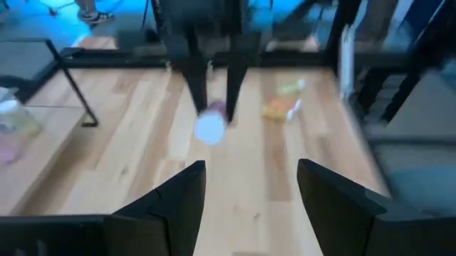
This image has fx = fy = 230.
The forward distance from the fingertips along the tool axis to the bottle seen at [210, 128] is 9 centimetres.
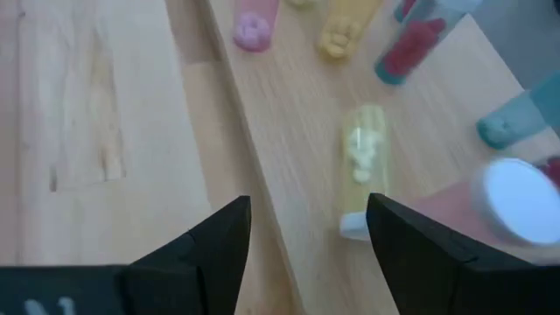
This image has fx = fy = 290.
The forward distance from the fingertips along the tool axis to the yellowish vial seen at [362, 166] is 4 centimetres.
